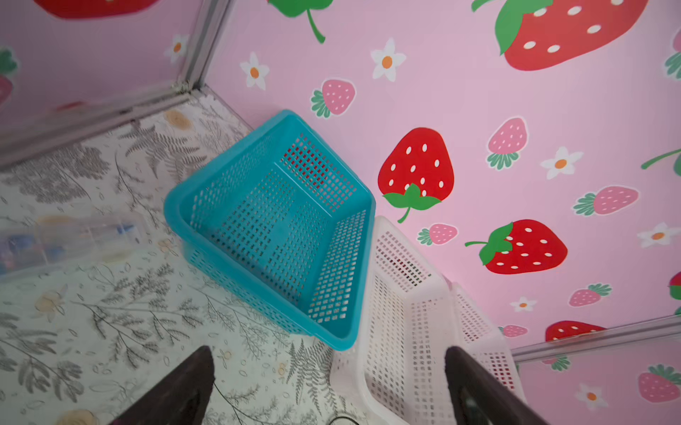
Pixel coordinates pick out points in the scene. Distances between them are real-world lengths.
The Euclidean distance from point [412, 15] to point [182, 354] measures 565 mm.
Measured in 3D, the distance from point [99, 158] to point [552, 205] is 811 mm.
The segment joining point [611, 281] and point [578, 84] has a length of 489 mm.
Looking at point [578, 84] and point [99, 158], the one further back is point [578, 84].
